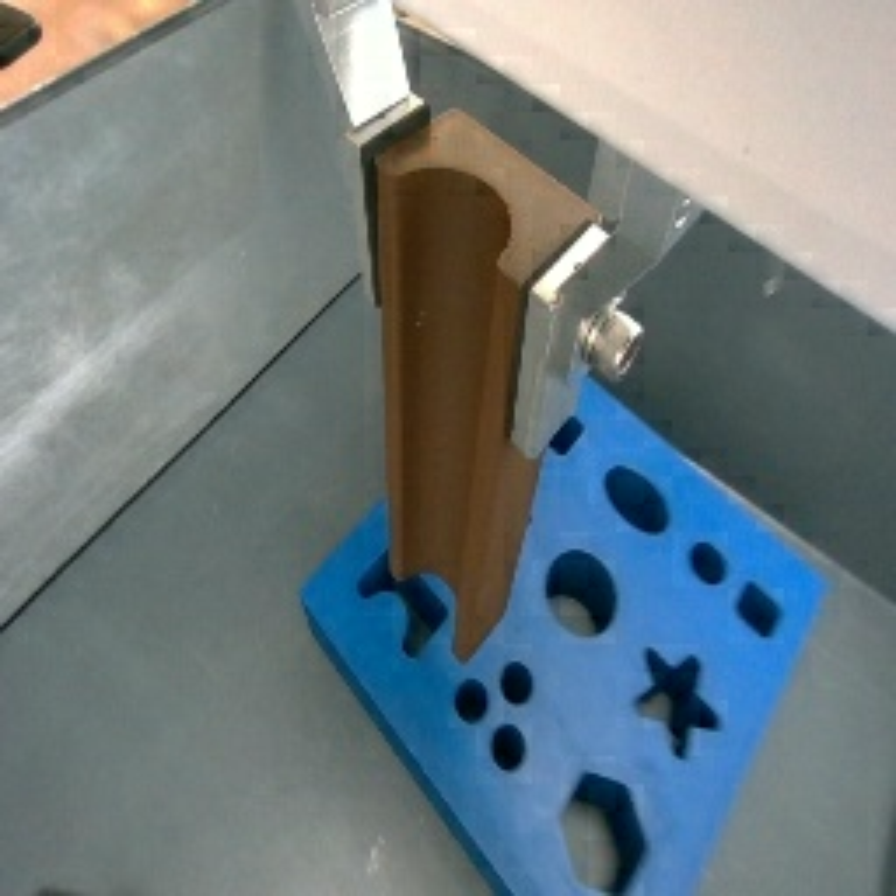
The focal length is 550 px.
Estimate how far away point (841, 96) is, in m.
0.06
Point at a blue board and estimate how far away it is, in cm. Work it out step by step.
Location: (652, 631)
Opposite edges: (421, 779), (770, 533)
Apparent span = √((770 − 421)² + (779 − 533)²) = 427 px
Actual span ≈ 24.5 cm
Distance from the camera = focal length × actual span ÷ apparent span = 550 × 24.5 ÷ 427 = 31.6 cm
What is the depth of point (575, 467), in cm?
36.7
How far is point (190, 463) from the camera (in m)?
0.43
